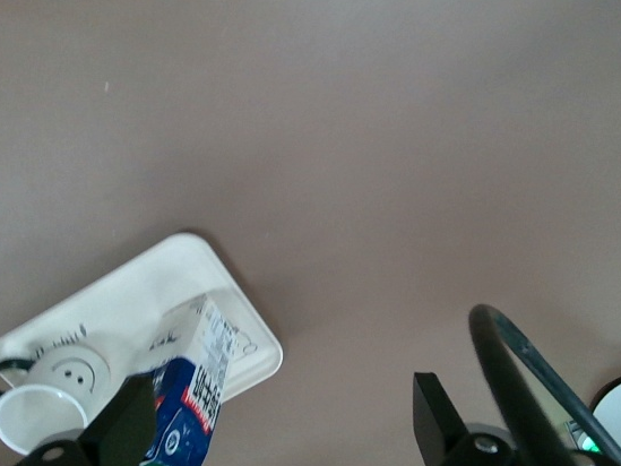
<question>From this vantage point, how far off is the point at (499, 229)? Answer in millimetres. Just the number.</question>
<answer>536</answer>
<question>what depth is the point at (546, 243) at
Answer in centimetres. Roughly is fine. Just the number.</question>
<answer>55</answer>
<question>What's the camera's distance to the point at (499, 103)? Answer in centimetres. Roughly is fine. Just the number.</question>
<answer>48</answer>
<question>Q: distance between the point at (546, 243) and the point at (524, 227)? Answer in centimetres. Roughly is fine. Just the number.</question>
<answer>4</answer>
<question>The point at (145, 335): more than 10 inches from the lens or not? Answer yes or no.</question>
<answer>Yes.</answer>
